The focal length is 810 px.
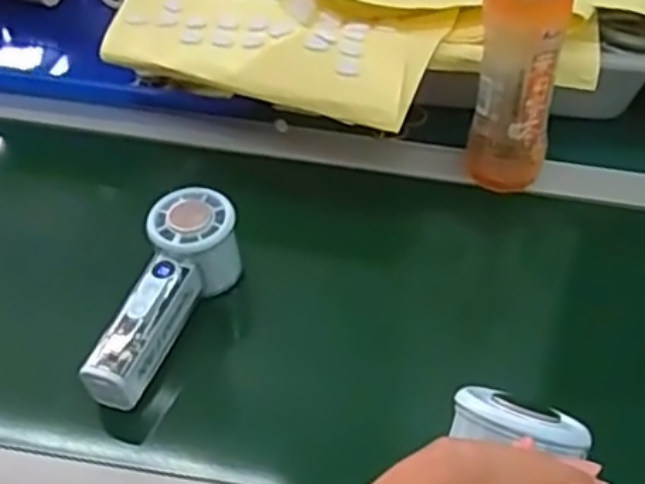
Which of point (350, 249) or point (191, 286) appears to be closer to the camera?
point (191, 286)

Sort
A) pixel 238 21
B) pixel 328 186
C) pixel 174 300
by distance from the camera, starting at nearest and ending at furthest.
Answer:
pixel 174 300 < pixel 238 21 < pixel 328 186

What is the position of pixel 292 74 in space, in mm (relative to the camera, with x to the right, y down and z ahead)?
(-21, -125, 618)

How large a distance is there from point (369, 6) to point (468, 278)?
0.872ft

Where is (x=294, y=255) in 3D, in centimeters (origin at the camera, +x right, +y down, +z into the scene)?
(-2.3, 1.2, 73.7)

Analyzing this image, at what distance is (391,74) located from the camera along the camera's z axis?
607 mm

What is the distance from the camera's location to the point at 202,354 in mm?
601

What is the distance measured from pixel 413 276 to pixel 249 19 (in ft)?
0.866

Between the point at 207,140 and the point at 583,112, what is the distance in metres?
0.341

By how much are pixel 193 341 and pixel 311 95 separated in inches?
7.91

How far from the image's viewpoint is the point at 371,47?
62.0cm

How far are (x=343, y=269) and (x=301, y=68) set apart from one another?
20.3 cm

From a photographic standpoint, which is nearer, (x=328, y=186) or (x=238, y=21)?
(x=238, y=21)

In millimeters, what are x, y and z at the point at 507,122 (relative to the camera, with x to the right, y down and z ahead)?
(141, -91, 607)

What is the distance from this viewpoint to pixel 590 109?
725mm

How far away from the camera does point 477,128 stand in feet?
2.074

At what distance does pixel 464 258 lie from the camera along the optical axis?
72.7 centimetres

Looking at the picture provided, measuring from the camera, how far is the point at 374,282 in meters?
0.744

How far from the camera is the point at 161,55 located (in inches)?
25.52

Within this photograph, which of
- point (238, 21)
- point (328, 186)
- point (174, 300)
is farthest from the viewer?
point (328, 186)

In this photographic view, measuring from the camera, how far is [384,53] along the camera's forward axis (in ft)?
2.025
